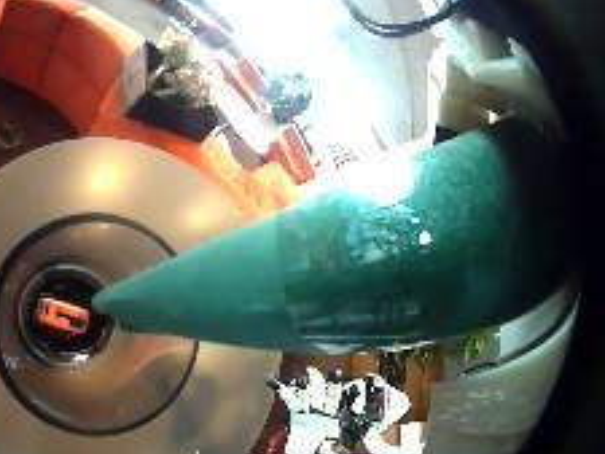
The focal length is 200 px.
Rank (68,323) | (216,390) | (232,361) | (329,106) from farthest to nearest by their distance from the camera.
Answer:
(329,106), (232,361), (216,390), (68,323)

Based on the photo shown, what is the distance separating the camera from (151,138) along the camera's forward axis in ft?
1.865

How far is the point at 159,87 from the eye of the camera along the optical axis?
61.0 cm

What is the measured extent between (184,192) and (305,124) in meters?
4.778

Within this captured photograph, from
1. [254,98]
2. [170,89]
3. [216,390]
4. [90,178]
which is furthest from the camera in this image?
[254,98]

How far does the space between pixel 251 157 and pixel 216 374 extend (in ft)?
8.935

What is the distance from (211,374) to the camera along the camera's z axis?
13.89 inches

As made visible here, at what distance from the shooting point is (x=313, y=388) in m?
0.286

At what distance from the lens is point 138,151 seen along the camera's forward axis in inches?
13.58

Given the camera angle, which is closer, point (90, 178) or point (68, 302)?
point (68, 302)

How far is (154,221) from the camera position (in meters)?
0.341

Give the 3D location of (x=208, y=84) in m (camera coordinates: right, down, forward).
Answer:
(-0.367, -0.668, 0.741)

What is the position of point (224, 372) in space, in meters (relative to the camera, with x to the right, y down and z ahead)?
(-0.163, 0.358, 0.393)

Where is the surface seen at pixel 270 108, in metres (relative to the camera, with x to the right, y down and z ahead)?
(-0.526, -2.535, 3.997)

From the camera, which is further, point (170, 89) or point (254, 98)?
point (254, 98)

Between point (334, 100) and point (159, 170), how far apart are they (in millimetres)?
4856

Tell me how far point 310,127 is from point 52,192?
505.1 centimetres

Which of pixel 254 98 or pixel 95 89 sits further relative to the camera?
pixel 254 98

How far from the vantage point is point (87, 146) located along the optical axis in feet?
0.730

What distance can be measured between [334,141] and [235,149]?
3.053 m

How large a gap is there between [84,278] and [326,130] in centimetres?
516.1

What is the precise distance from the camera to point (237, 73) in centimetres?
272.3

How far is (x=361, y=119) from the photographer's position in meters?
4.475
